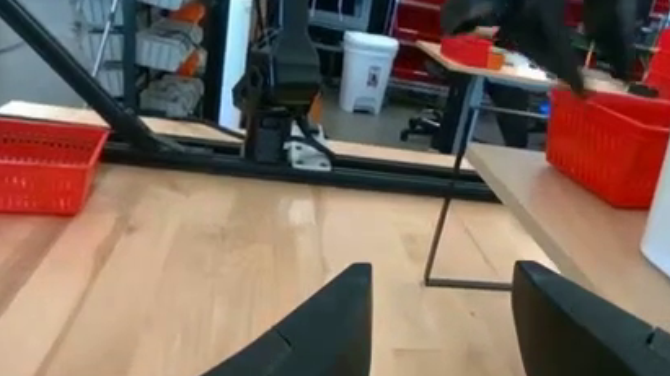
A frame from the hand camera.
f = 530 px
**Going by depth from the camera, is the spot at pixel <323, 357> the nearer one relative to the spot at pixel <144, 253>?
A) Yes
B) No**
A

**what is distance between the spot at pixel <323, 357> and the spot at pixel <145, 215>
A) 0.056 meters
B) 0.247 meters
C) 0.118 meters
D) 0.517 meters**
D

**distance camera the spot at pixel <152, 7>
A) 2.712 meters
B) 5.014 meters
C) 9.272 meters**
A

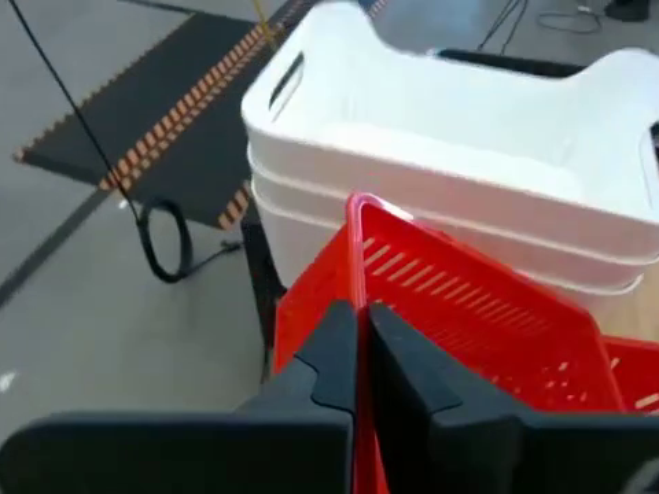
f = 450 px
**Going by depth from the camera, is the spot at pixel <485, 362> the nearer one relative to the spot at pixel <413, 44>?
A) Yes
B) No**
A

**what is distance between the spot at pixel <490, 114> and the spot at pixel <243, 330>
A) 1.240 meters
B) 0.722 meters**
A

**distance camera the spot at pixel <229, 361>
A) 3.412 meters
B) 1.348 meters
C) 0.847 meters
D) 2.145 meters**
B

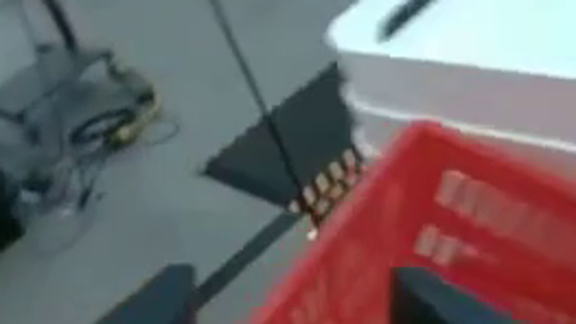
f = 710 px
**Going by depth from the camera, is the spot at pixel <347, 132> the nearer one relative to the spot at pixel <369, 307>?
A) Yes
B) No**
B

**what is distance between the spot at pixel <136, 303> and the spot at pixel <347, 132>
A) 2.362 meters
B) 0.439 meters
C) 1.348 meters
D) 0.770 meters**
A

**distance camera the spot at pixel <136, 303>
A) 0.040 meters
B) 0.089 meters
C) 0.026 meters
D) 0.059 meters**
B

